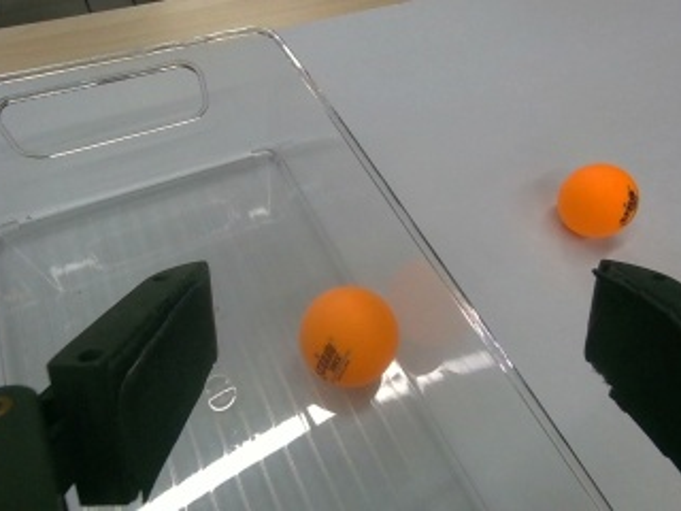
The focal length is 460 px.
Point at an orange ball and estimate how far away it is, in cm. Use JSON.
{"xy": [350, 333], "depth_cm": 17.3}
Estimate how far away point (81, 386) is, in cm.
6.1
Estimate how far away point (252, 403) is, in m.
0.20
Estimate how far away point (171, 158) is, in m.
0.27
